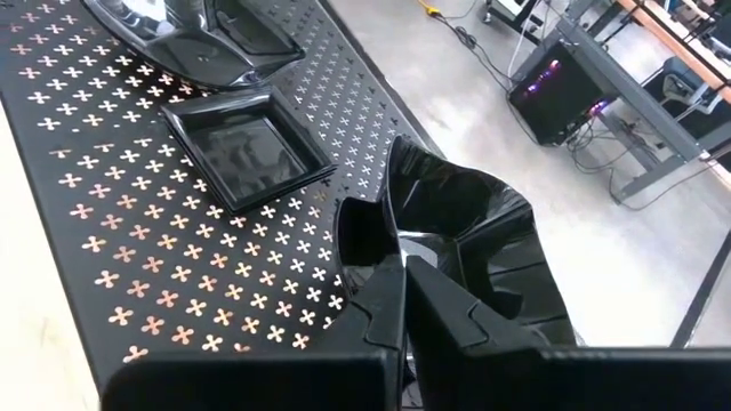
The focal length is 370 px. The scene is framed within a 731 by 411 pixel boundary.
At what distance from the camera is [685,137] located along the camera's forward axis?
7.024 feet

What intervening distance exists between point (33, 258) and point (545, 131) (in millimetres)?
2599

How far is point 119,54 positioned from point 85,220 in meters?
0.104

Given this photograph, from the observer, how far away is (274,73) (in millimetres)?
213

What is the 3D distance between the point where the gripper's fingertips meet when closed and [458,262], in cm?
8.2

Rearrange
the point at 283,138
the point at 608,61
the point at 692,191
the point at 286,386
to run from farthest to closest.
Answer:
1. the point at 692,191
2. the point at 608,61
3. the point at 283,138
4. the point at 286,386

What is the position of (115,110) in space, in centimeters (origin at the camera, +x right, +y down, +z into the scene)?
(-12.6, -4.7, 18.0)

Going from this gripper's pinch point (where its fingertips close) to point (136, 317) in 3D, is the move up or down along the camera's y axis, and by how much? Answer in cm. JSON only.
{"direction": "down", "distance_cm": 2.3}

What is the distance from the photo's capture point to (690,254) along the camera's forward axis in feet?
7.982

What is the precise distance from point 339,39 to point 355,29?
215.2 centimetres

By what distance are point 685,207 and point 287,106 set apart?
356.7 centimetres

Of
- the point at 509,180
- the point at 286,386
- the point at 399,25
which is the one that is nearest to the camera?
the point at 286,386

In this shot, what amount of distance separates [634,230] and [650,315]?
625mm

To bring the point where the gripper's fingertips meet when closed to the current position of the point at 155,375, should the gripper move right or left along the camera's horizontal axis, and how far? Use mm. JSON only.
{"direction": "left", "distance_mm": 31}

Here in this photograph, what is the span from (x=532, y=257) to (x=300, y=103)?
16.7cm

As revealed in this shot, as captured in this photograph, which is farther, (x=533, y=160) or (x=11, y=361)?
(x=533, y=160)

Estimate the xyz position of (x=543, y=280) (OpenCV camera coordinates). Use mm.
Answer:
(72, 31, 156)

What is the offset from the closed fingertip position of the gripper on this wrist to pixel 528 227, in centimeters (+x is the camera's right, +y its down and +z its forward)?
(6.0, -0.8, 6.0)

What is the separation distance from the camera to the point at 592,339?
5.309 feet

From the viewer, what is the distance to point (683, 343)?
1871mm

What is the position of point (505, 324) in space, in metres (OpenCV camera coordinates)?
(0.023, 0.021, 0.065)

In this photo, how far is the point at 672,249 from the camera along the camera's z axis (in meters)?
2.367

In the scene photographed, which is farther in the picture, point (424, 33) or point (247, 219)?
point (424, 33)

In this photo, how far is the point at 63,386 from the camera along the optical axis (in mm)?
218

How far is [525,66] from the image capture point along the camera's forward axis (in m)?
2.633

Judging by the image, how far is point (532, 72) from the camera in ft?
8.064

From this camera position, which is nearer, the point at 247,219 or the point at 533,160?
the point at 247,219
